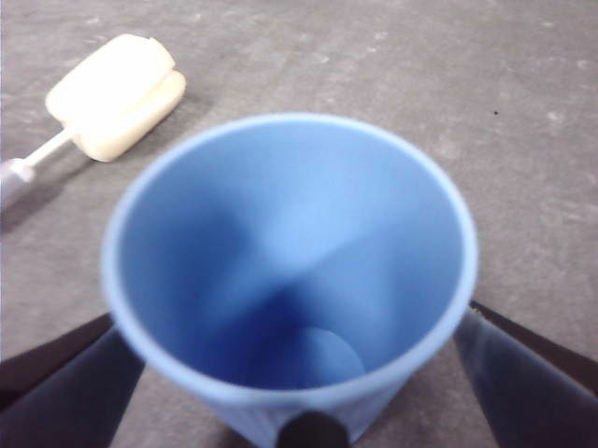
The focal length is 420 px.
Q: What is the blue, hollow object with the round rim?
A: It is a cup.
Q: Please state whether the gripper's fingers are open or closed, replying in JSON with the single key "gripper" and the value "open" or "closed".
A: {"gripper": "open"}
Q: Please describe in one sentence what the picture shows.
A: The picture shows a blue cup between dark gripper fingers above a grey surface, with a cream-coloured object on a handle lying in the upper left.
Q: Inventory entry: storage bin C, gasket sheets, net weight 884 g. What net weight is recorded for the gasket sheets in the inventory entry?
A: The recorded net weight of the gasket sheets is 884 g.
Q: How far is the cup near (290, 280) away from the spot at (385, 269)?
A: 1.6 inches.
